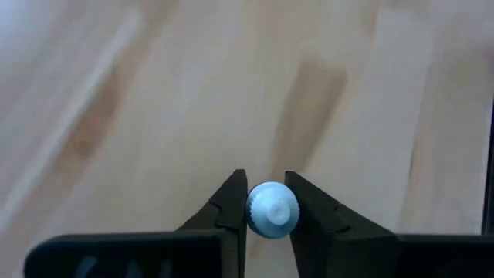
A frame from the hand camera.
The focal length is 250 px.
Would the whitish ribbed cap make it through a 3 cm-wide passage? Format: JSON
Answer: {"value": true}
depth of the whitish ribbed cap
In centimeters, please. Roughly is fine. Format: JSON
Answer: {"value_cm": 7}
